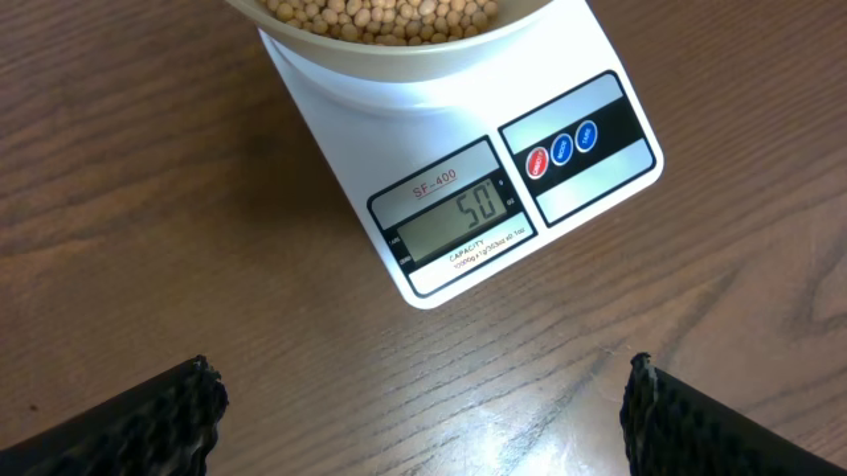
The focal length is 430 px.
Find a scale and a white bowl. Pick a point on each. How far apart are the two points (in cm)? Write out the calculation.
Scale: at (483, 156), depth ~ 21.3 cm
White bowl: at (380, 64), depth ~ 13.9 cm
Offset across the image ~ 4.6 cm
Depth offset = 21.3 - 13.9 = 7.4 cm
Total distance = sqrt(offset across the image**2 + depth offset**2) = sqrt(4.6**2 + 7.4**2) = 8.7 cm
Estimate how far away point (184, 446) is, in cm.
8.6
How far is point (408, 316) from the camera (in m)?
0.22
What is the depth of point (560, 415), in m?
0.22
